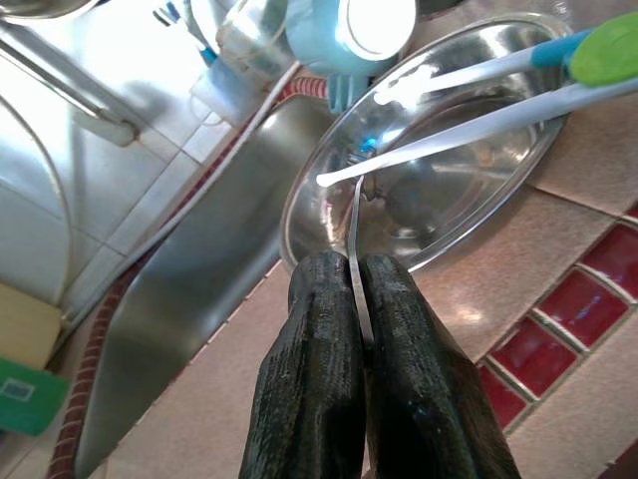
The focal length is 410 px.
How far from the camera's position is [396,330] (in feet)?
0.221

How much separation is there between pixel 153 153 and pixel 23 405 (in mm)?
345

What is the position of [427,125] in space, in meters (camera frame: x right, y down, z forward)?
(0.057, -0.063, 0.221)

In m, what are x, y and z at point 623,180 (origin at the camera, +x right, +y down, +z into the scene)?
(0.095, -0.019, 0.126)

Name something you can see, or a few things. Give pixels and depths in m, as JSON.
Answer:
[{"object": "thin metal utensil handle", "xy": [356, 271], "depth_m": 0.094}]

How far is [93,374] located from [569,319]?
468mm

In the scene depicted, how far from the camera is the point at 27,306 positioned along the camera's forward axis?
1.799 ft

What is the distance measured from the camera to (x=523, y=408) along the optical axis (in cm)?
11.7

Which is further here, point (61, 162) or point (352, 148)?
point (61, 162)

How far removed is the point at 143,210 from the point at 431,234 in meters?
0.527

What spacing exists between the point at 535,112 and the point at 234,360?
18.8 cm

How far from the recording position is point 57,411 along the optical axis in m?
0.411

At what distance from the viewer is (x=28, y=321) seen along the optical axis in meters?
0.525

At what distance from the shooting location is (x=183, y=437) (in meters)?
0.218

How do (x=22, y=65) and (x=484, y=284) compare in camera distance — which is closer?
(x=484, y=284)

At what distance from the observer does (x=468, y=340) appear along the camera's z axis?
5.21 inches

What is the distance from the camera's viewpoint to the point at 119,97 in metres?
0.536

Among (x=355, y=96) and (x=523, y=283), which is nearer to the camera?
(x=523, y=283)
